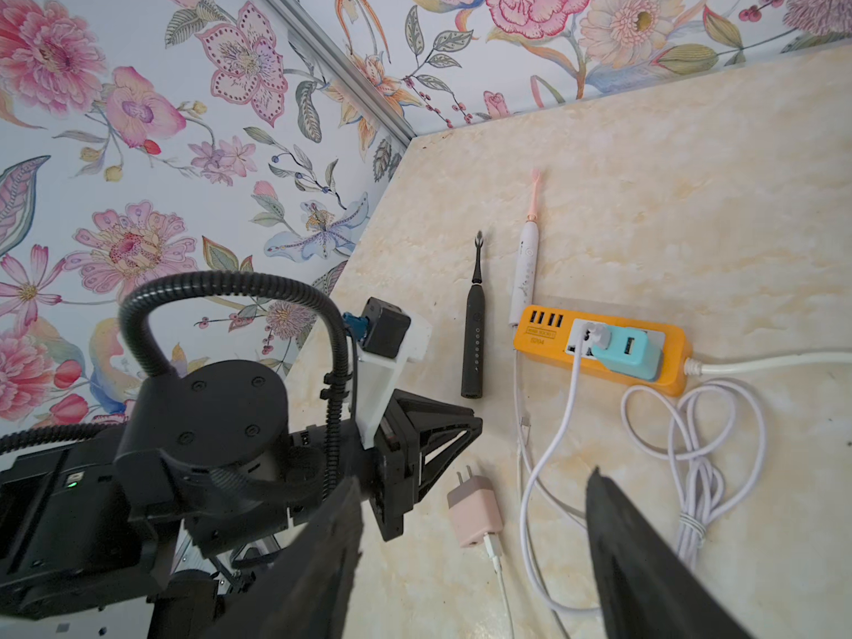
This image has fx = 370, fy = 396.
Determine how far the end effector tips are from the teal adapter.
A) 21 centimeters B) 11 centimeters
A)
Does reaching the orange power strip mean moving the hand left or right?
A) right B) left
A)
Measured only along the gripper's pointing direction, how far away from the fingertips is the black toothbrush at pixel <474, 301>?
A) 8 centimeters B) 35 centimeters C) 17 centimeters D) 4 centimeters
B)
How far left/right must the TCP travel to sit in line with the white electric toothbrush at pixel <530, 233>?
A) right 6 centimeters B) left 6 centimeters
A)
